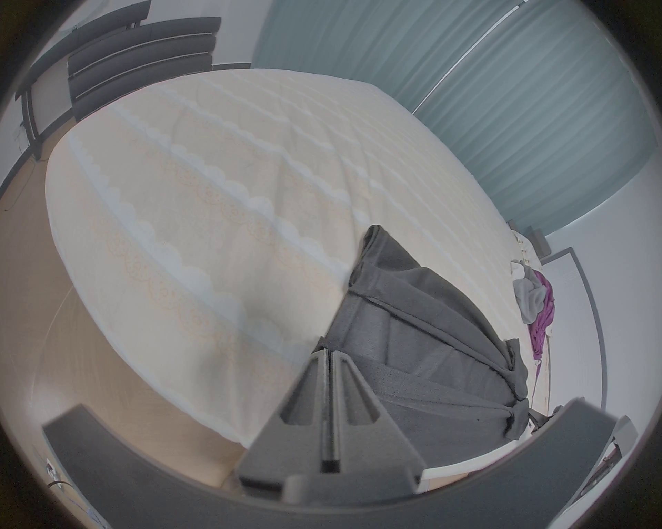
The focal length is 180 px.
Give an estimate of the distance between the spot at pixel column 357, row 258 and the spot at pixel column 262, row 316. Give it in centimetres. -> 10.1 centimetres.
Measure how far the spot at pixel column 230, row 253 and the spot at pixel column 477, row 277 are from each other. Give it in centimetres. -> 40.6 centimetres.
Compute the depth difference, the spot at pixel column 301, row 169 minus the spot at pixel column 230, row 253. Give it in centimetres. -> 6.7 centimetres.
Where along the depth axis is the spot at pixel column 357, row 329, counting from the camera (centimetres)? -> 13.7 centimetres.
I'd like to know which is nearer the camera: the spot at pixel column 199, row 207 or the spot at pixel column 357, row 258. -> The spot at pixel column 199, row 207.
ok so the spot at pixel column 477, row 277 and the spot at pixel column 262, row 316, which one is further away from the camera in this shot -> The spot at pixel column 477, row 277.
